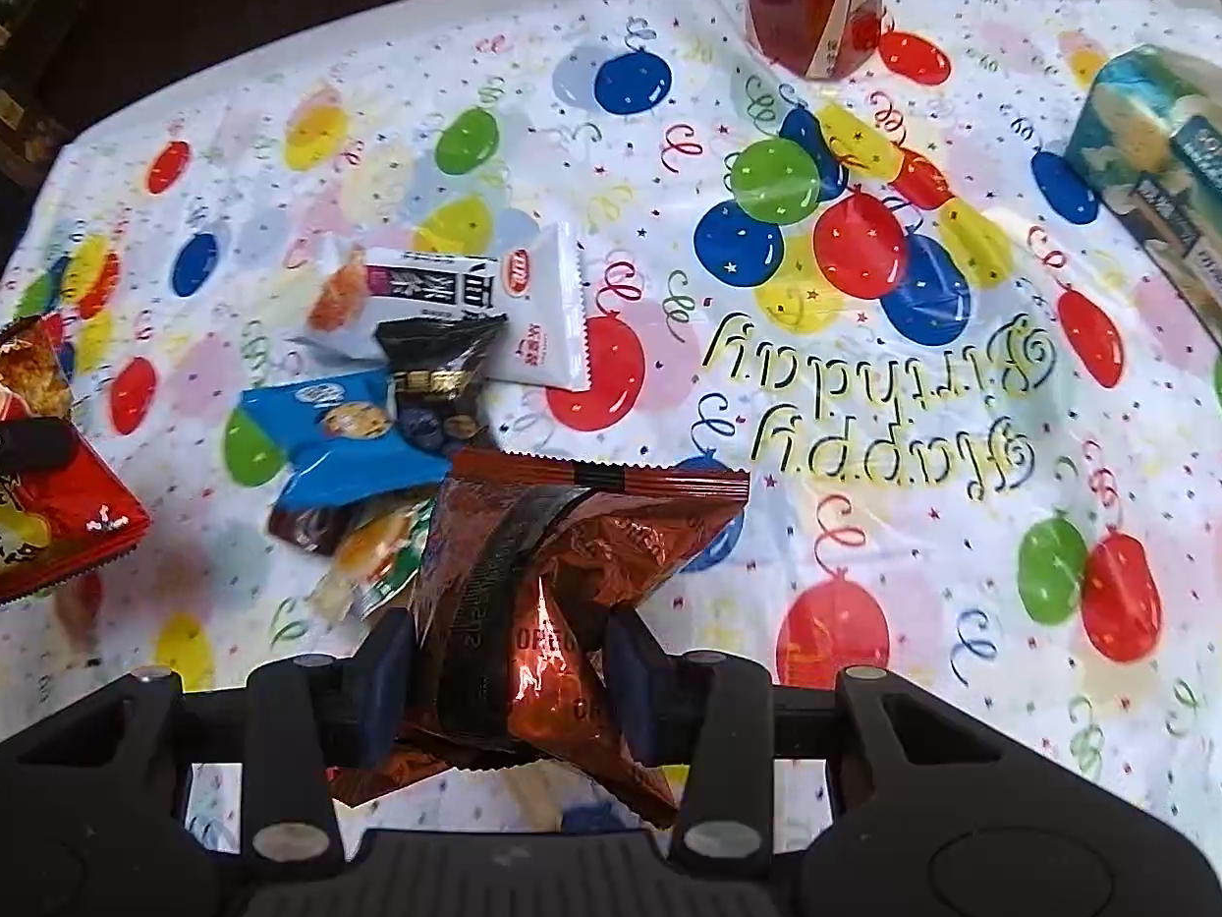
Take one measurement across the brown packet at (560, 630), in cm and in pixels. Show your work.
Real size ≈ 5.1 cm
Endpoints: (533, 749), (599, 465)
Size in the image = √((599 - 533)² + (749 - 465)²) = 292 px
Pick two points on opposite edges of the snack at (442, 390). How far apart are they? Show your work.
Real size ≈ 5.6 cm
Endpoints: (440, 321), (445, 456)
Size in the image = √((445 - 440)² + (456 - 321)²) = 135 px
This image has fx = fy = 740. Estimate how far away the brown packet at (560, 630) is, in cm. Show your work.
Depth = focal length × real size / size in the image = 740 × 5.1 / 292 = 12.9 cm
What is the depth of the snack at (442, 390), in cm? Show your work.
Depth = focal length × real size / size in the image = 740 × 5.6 / 135 = 30.7 cm
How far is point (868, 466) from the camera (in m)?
0.26
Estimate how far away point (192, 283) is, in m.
0.40
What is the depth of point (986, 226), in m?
0.27
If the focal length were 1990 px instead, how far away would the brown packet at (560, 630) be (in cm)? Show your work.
Depth = focal length × real size / size in the image = 1990 × 5.1 / 292 = 34.8 cm
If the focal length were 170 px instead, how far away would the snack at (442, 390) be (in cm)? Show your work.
Depth = focal length × real size / size in the image = 170 × 5.6 / 135 = 7.1 cm
